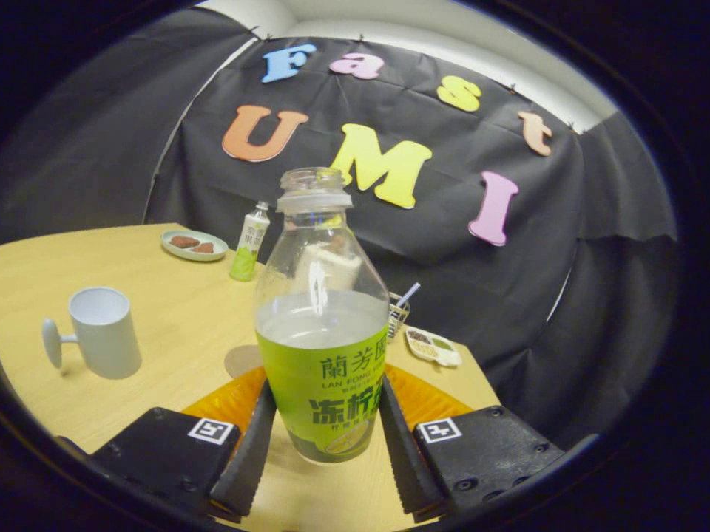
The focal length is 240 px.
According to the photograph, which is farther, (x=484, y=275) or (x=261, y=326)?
(x=484, y=275)

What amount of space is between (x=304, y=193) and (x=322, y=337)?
67 millimetres

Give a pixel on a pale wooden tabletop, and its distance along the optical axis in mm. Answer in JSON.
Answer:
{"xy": [174, 309], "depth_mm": 314}

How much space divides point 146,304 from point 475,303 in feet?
2.912

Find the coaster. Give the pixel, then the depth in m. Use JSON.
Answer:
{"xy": [242, 360], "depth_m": 0.288}

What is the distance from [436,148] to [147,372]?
952 millimetres

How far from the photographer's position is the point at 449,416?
77 millimetres

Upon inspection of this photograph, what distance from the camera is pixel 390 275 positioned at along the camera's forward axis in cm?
74.7

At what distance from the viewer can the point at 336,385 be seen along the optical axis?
90mm

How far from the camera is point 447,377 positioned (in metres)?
0.460

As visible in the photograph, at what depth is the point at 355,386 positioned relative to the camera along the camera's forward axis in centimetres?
9.4

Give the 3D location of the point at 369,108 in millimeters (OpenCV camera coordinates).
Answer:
(72, -645, 670)

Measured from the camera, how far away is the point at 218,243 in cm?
67.8

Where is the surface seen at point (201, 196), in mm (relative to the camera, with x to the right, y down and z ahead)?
(-562, -307, 716)

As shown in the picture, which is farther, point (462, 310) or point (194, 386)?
point (462, 310)

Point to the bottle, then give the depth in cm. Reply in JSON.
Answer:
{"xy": [322, 325], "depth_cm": 8.7}

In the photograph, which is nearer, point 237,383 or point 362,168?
point 237,383

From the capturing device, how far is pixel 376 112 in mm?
671

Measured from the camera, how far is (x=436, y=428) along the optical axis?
6.5 cm

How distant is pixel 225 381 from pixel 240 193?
2.327 feet

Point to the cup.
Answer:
(104, 332)
